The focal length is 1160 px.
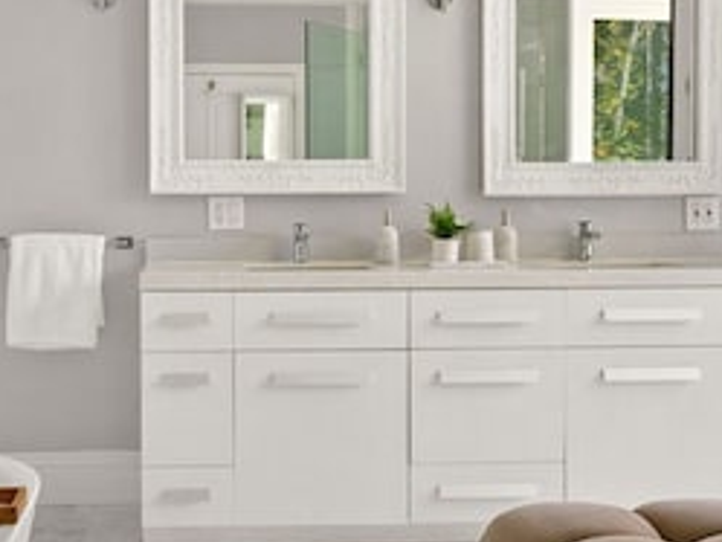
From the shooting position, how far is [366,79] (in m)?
3.92

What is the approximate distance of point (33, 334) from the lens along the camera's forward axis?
3.67 m

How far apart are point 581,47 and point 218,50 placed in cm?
123

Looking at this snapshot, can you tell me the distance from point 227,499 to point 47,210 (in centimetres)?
116

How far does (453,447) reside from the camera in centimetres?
355

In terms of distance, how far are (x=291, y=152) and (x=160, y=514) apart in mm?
1266

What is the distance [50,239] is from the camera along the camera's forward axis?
370 centimetres

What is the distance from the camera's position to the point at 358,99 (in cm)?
392

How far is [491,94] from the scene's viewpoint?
3.98 metres

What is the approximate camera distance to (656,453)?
12.0ft

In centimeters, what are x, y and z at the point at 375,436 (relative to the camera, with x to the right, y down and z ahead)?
(4, 49, 351)

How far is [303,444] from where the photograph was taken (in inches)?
137

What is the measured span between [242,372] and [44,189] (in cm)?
99

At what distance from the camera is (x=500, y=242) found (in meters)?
3.97

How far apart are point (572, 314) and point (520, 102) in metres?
0.82

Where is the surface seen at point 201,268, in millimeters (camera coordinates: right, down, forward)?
(-521, -10, 3743)

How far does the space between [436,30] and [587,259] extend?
923mm

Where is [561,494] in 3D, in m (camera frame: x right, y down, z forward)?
(0.59, 0.66, 3.60)
